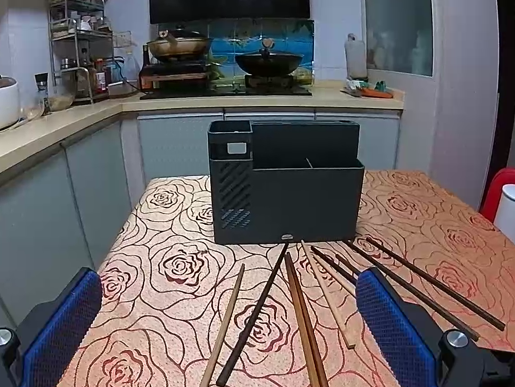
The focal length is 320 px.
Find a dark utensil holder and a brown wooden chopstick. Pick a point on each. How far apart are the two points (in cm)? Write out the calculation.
Dark utensil holder: pixel (282, 180), depth ≈ 41.0 cm
Brown wooden chopstick: pixel (288, 261), depth ≈ 39.9 cm
Offset across the image ≈ 10.6 cm
Depth offset = 41.0 - 39.9 = 1.1 cm
Straight-line distance = √(offset across the image² + depth offset²) = √(10.6² + 1.1²) = 10.7 cm
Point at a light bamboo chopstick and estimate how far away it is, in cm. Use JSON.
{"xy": [334, 310], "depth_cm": 30.9}
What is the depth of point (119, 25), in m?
1.632
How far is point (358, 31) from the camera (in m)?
1.555
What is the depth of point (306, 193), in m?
0.416
